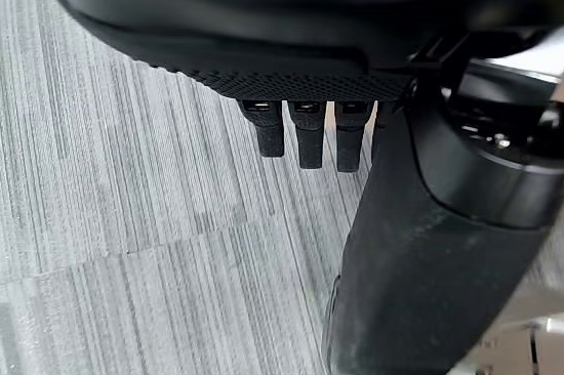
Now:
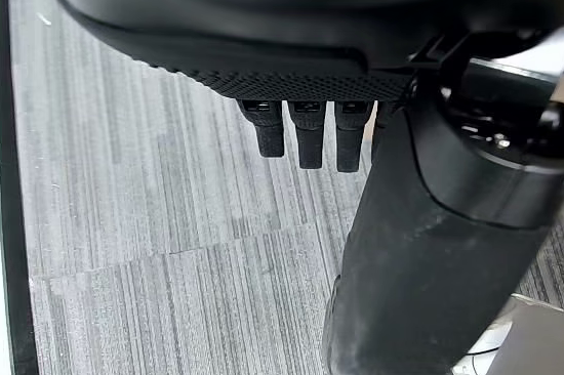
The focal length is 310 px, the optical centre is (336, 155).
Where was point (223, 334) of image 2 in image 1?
[189, 333]
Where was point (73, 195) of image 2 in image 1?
[15, 194]
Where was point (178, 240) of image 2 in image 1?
[136, 238]
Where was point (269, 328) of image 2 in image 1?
[238, 322]
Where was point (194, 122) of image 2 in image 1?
[149, 112]
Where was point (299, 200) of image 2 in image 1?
[266, 191]
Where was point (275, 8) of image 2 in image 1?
on the gripper
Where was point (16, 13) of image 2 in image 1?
out of view
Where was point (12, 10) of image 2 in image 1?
out of view
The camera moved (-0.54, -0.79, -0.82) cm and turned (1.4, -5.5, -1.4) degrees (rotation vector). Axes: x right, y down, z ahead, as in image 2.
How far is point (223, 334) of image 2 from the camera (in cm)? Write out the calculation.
In image 1: (189, 333)
Lens distortion: small
Corrected for the turn = (189, 333) rotated by (-1.4, 5.5, 1.4) degrees = (218, 333)
Parallax in x = 218 - 223 = -5 px, too small to triangulate
Estimated depth ≈ 57.4 cm
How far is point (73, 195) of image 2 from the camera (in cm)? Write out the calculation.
In image 1: (15, 194)
Lens distortion: small
Corrected for the turn = (15, 194) rotated by (-1.4, 5.5, 1.4) degrees = (70, 191)
Parallax in y = 191 - 195 = -4 px, too small to triangulate
Estimated depth ≈ 65.5 cm
